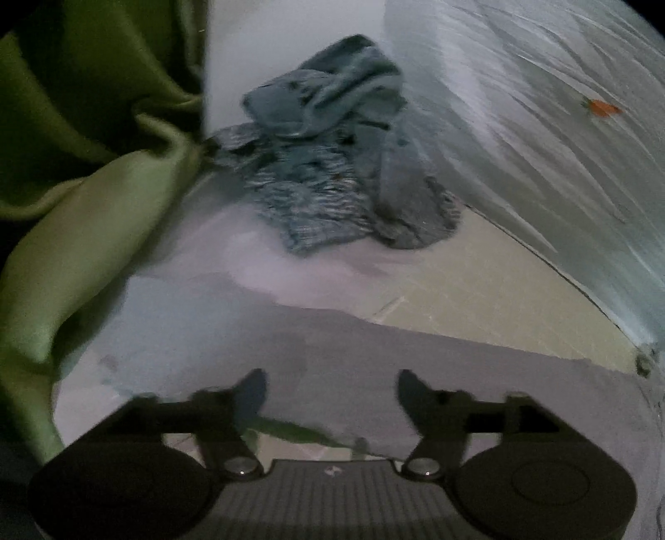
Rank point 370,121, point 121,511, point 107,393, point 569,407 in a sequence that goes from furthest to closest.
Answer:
point 370,121, point 569,407, point 107,393, point 121,511

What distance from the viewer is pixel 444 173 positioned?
1.779 feet

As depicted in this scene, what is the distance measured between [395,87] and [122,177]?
0.340m

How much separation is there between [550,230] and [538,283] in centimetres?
11.8

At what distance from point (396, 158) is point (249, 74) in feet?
0.773

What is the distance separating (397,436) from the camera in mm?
219

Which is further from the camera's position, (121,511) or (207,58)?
(207,58)

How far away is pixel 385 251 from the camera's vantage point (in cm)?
37.5

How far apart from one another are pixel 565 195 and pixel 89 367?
0.669m

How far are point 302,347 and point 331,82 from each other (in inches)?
11.76

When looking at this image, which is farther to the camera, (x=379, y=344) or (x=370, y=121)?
(x=370, y=121)

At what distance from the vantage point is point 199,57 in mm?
264

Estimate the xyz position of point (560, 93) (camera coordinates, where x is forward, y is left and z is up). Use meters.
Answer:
(0.304, -0.357, 0.326)

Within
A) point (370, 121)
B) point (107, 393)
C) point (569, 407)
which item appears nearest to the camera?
point (107, 393)

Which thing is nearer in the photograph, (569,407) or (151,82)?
(151,82)

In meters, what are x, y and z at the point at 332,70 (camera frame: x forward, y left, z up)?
(0.352, 0.001, 0.326)

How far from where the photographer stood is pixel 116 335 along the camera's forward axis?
217 mm

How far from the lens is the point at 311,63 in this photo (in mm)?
348

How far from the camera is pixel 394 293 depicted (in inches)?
12.91

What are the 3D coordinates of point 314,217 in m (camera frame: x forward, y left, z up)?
(0.333, 0.021, 0.092)

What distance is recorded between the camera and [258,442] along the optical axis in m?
0.197

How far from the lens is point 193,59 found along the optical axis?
25.8 cm

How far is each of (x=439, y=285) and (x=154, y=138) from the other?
36.2 cm
